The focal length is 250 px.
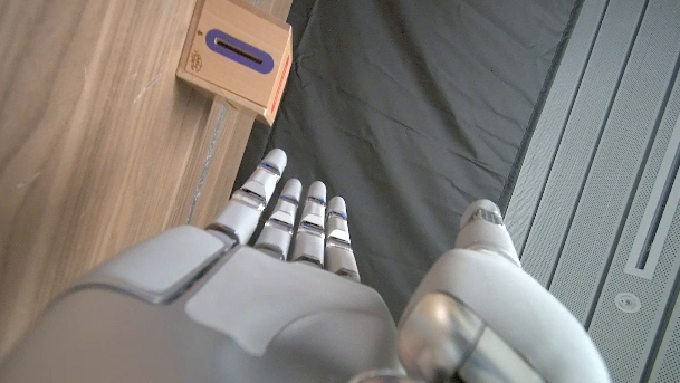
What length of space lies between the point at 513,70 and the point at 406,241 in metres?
0.626

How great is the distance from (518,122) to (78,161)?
106.4 cm

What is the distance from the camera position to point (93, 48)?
15.6 cm

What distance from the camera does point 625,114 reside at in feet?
5.035

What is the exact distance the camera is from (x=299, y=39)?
0.688 meters

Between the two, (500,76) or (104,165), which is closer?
(104,165)

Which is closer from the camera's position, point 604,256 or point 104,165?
point 104,165

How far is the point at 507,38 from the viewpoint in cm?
81.8

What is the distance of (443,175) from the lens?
2.666 ft

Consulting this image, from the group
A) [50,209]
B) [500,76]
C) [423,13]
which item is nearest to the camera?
[50,209]

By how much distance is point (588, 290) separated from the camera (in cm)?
138.1

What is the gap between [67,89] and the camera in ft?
0.482

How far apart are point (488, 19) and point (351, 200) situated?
67.8 centimetres

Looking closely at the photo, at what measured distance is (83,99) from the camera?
0.159 metres

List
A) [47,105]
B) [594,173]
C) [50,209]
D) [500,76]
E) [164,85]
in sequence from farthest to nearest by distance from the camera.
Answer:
[594,173], [500,76], [164,85], [50,209], [47,105]

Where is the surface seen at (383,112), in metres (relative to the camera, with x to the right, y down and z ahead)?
(0.130, -0.218, 0.753)

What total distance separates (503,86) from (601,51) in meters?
1.379

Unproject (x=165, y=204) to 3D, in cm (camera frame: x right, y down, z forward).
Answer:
(-22.2, 1.6, 31.4)

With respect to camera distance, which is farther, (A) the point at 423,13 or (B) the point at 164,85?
(A) the point at 423,13

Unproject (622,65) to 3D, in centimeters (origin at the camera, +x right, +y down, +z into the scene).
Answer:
(176.1, -72.4, 159.2)

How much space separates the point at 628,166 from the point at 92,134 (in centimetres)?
222.0

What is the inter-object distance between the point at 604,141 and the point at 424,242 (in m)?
1.595

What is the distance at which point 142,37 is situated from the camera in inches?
7.56
